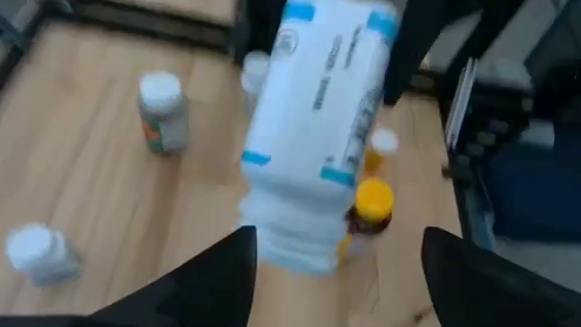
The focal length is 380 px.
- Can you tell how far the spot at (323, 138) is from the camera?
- 11.8 cm
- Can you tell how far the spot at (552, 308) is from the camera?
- 5.9 cm
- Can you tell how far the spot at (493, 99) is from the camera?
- 76.9 cm
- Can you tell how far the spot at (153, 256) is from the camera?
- 48.9 cm
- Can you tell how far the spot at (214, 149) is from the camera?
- 59.4 cm
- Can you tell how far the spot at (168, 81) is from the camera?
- 50.2 cm
